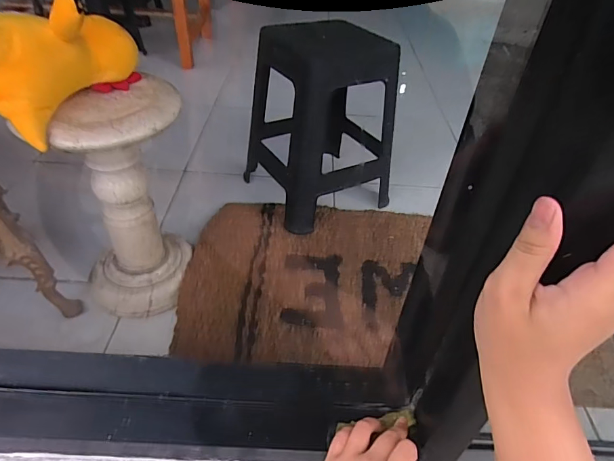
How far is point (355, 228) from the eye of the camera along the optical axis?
1.209 m

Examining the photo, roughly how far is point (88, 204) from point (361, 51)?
751 millimetres

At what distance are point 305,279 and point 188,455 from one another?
2.033 ft

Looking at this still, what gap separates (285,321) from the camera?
3.117 ft

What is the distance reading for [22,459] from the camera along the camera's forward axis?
0.444m

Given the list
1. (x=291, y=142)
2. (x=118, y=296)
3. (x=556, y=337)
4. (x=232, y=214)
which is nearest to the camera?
(x=556, y=337)

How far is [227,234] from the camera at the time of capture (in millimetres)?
1142

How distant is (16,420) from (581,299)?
569mm

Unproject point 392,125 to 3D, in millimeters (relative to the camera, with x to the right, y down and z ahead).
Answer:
(236, -290, 1156)

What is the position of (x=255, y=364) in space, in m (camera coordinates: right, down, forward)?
(-0.108, 0.280, 0.873)

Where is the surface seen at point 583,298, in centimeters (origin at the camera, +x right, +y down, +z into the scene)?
(13.9, 3.4, 21.0)

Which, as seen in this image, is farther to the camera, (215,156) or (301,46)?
(215,156)

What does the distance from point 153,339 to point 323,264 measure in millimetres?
443

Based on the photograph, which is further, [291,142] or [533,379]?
[291,142]

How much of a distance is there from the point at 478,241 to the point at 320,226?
89.3cm

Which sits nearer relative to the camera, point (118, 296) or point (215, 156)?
point (118, 296)

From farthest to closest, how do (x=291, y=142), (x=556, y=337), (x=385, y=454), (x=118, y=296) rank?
(x=291, y=142) > (x=118, y=296) > (x=385, y=454) > (x=556, y=337)

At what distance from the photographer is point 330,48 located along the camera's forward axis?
997 millimetres

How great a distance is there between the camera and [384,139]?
1169mm

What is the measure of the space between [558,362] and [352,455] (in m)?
0.234

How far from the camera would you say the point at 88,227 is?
99.1 centimetres

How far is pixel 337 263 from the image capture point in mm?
1094

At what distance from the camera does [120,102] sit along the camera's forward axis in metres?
0.747
